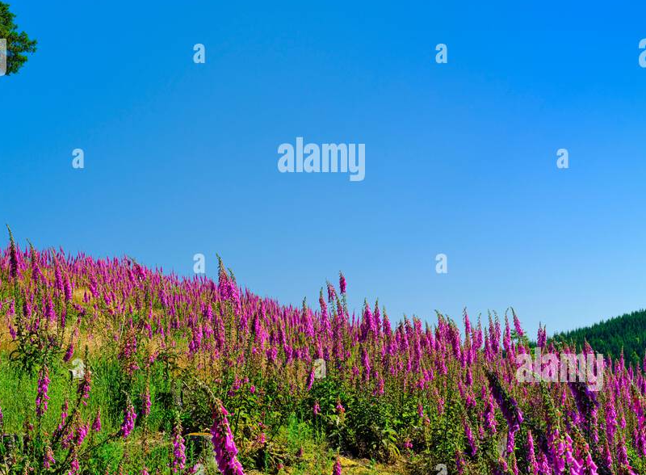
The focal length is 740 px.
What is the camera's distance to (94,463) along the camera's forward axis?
598 cm

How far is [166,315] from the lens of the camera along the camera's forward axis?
1151 cm

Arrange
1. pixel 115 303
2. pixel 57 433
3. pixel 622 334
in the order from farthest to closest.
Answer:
1. pixel 622 334
2. pixel 115 303
3. pixel 57 433

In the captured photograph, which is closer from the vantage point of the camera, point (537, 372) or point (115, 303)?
point (537, 372)

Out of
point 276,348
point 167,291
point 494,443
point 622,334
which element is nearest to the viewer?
point 494,443

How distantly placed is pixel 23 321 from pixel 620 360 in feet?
26.6

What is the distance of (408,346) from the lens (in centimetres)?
1045

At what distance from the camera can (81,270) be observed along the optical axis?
14.2 m

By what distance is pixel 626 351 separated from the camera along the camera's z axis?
2558 cm

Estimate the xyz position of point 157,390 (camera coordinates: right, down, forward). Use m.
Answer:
(-1.77, 1.64, 8.10)

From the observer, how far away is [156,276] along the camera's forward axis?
15.3 metres

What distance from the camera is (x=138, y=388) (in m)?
7.95

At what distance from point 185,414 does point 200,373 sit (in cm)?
104

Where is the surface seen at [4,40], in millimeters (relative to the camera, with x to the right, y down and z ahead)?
(-9384, -5789, 21634)

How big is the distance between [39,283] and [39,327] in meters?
2.12

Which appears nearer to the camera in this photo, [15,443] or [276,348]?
[15,443]

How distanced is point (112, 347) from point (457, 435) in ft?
13.7

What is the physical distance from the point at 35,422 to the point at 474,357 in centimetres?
629

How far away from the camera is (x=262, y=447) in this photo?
24.3 ft

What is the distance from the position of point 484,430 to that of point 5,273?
8107mm

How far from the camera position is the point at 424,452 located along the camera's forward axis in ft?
26.9

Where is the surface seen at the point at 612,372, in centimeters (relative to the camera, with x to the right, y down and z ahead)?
(410, 191, 1069)

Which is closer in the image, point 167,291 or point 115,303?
point 115,303
